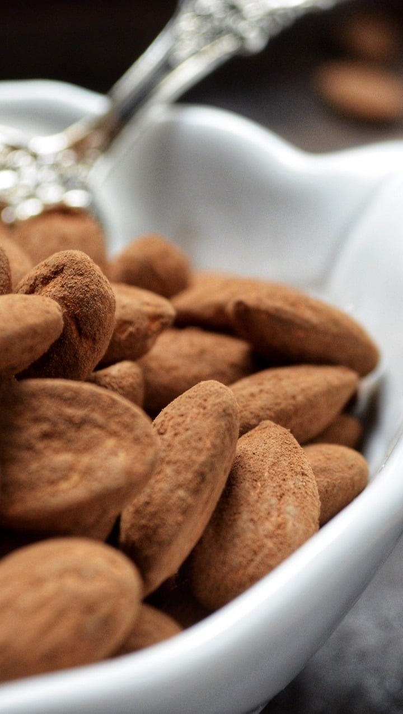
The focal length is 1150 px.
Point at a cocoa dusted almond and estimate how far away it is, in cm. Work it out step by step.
Location: (182, 481)
Endpoints: (145, 592), (218, 383)
Apparent size = √((218 - 145)² + (592 - 383)²) = 221 px
Real size ≈ 2.3 cm
Distance from the camera = focal length × real size / apparent size = 1150 × 2.3 / 221 = 12.0 cm
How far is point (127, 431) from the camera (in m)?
0.117
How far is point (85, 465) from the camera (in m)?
0.115
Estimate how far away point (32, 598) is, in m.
0.104
